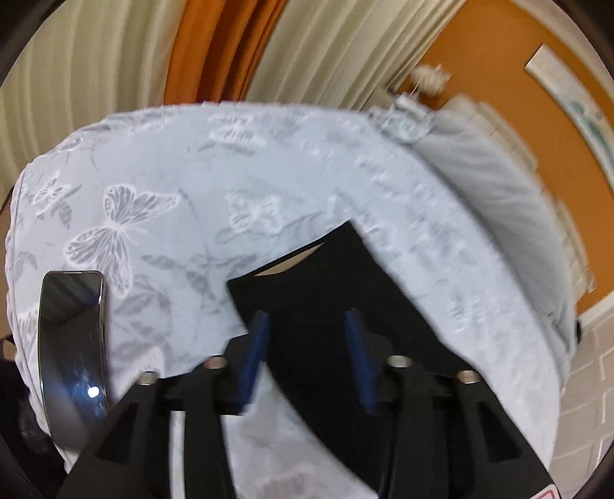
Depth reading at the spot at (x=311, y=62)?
around 97.2 cm
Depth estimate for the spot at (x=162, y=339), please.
around 15.9 cm
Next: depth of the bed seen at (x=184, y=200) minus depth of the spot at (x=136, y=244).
around 4.7 cm
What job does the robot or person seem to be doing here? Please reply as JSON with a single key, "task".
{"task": "handling or folding a dark piece of clothing on a bed"}
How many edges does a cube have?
A cube has twelve edges.
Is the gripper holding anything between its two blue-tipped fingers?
No, the fingers look open and don't seem to be gripping anything.
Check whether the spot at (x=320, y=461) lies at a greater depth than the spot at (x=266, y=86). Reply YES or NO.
NO
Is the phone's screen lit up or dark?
The screen is dark, with just a bright reflection on it.
